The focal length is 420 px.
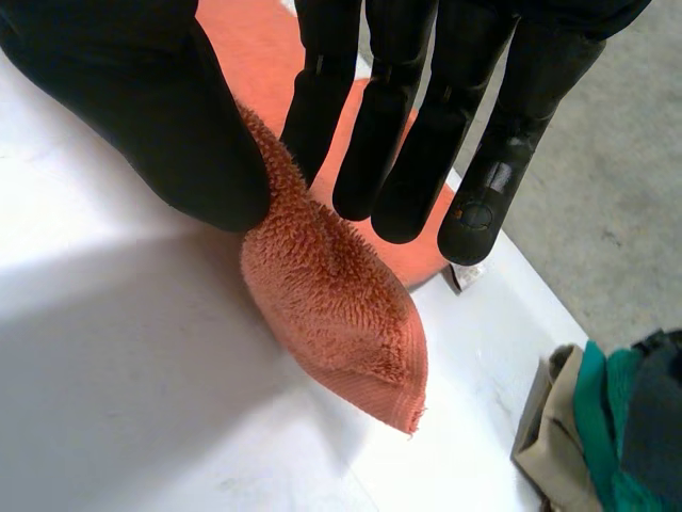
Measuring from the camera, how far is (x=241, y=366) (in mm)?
172

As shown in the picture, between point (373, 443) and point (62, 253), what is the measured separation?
0.504 feet

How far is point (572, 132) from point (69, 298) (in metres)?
0.629

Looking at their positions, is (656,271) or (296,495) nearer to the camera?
(296,495)

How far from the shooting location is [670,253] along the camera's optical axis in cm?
55.0

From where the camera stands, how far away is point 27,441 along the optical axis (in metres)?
0.112

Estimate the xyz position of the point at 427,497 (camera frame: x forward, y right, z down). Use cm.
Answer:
(19.9, 4.3, 11.7)

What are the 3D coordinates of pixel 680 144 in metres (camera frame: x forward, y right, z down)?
(0.523, 0.431, -0.136)

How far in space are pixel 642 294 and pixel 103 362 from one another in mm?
664

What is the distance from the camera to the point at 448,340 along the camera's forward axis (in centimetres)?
30.3

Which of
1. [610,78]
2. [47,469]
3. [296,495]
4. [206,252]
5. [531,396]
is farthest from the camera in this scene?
[610,78]

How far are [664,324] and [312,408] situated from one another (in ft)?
1.967

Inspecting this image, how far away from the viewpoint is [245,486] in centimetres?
14.4

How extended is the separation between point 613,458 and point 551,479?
39mm

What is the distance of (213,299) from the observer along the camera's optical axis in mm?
183

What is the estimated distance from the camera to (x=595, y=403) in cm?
29.7

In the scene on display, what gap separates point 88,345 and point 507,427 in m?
0.265

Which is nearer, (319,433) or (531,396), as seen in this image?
(319,433)

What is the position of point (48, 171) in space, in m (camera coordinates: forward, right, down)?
(0.164, -0.114, -0.032)

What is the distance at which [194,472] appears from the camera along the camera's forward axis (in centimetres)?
13.6

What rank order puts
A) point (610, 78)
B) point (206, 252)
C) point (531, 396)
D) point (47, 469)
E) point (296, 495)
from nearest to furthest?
point (47, 469) < point (296, 495) < point (206, 252) < point (531, 396) < point (610, 78)

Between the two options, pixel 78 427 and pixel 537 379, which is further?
pixel 537 379

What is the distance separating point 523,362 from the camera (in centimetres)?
37.5
